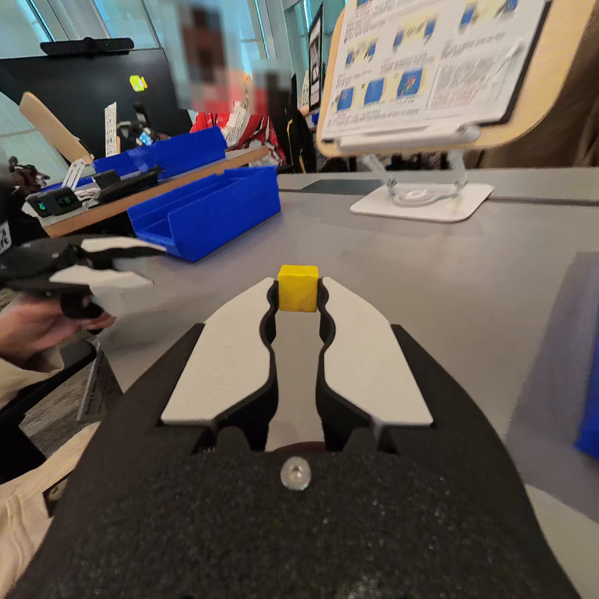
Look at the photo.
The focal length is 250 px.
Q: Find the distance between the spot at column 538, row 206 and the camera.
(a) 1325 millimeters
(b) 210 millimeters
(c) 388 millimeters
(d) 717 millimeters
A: c
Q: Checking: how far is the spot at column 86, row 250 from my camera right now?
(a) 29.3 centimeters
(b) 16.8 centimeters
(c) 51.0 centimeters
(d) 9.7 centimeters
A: a
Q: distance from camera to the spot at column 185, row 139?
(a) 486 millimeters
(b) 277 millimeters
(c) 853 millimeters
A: c
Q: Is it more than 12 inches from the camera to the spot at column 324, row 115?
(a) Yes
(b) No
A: a
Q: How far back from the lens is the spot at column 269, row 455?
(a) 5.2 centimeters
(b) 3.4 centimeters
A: a
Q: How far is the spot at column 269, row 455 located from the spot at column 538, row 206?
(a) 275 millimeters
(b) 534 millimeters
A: b
